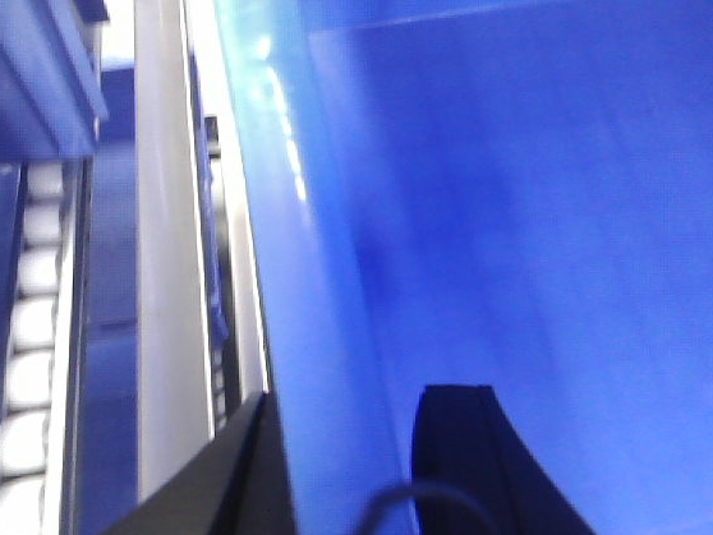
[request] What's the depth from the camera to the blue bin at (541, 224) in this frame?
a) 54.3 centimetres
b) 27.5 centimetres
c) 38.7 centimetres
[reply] b
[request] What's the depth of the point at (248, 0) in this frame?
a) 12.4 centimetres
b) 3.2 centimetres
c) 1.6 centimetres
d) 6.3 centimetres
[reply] a
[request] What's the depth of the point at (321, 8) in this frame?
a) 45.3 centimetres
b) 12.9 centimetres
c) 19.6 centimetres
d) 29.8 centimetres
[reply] d
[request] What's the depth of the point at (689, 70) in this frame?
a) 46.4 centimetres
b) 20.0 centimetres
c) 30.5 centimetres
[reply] c
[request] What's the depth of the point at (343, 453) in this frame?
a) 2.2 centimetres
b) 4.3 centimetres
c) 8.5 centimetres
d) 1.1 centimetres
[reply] c
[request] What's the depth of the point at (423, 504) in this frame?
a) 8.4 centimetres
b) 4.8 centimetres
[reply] a
